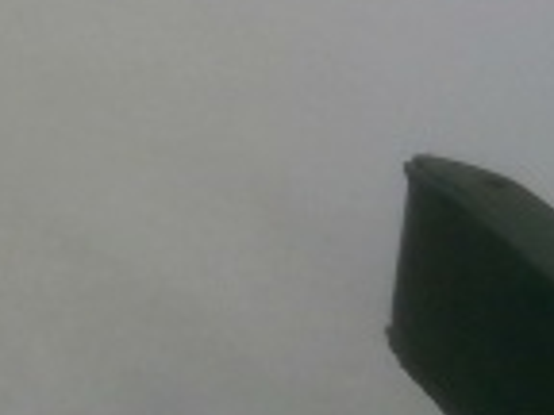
The depth of pixel <421, 336> is 107 mm.
A straight line from pixel <171, 232> to pixel <494, 409> would be 117 mm long.
When pixel <544, 132> and pixel <517, 320> are compared by distance to the camera, the closer is pixel <517, 320>.
Pixel <221, 1> has a depth from the camera of 250 mm.
From the lens, pixel <494, 409> is about 93 mm away.
